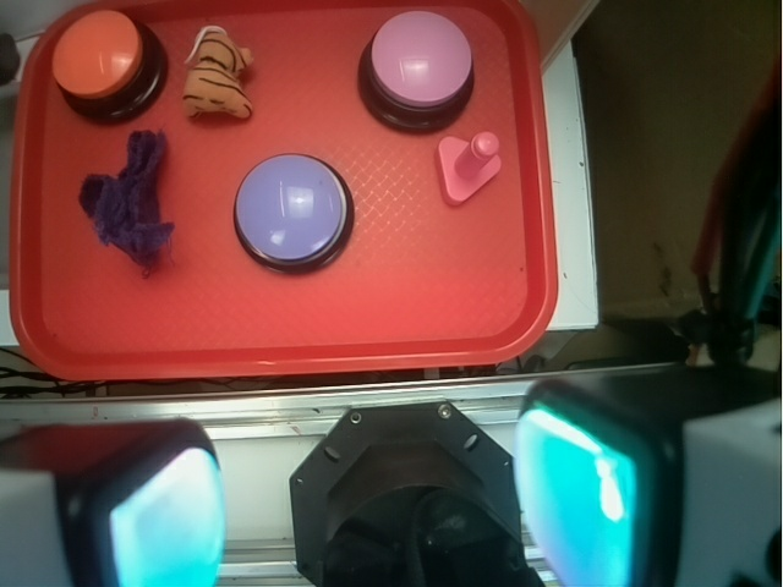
### To separate the purple button seen at [295, 210] from the rag by inserting the gripper between them, on which side of the purple button seen at [295, 210] does it enter in the image, right or left?
left

### An arm moving in from the image's right side grabs the first object it reaches horizontally. Which is it, the purple button seen at [295, 210] or the rag?
the purple button

